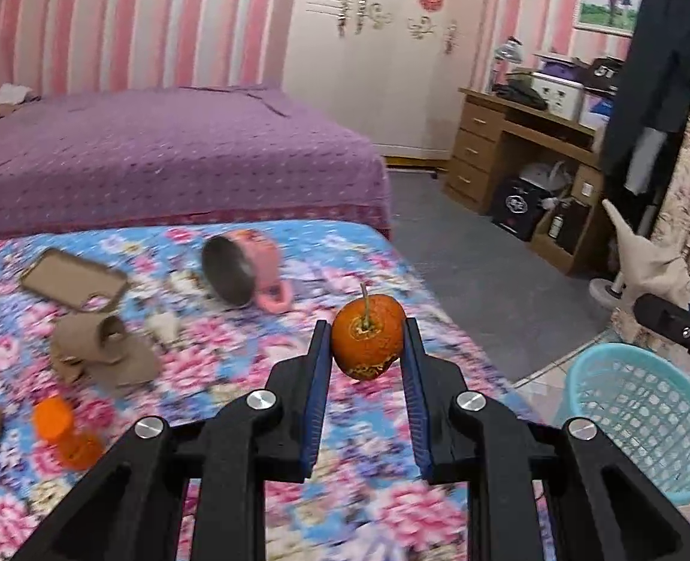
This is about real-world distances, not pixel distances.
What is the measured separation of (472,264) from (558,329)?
50.6cm

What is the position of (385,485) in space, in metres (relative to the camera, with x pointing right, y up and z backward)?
(0.026, -0.146, -0.233)

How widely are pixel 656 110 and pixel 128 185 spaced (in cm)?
184.6

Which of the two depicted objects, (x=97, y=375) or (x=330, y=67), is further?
(x=330, y=67)

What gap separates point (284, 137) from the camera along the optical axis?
1.064 m

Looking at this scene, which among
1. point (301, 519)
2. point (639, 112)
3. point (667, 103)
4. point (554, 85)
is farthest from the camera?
point (554, 85)

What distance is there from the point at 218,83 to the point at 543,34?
7.990ft

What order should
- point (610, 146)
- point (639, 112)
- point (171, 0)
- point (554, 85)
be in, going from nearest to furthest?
point (639, 112)
point (610, 146)
point (554, 85)
point (171, 0)

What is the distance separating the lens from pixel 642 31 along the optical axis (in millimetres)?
868

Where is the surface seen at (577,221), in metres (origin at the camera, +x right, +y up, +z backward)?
(1.137, 0.264, -1.539)

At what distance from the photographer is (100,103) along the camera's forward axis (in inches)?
56.42

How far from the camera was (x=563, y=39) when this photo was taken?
175.4 cm

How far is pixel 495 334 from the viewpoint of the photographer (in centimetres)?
118.4

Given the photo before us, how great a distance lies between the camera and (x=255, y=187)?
3.291 ft

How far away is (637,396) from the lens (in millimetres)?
380

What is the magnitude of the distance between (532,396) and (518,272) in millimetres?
787

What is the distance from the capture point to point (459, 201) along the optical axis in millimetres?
2294

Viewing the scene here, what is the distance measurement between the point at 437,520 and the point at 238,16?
2.992 metres

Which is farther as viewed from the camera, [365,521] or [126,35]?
[126,35]

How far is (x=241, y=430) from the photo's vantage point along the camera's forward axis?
69 mm

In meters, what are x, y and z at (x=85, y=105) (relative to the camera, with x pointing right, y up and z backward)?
(-1.345, 0.833, -1.381)

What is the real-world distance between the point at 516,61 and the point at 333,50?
119.2cm

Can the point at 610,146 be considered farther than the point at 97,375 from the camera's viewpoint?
Yes
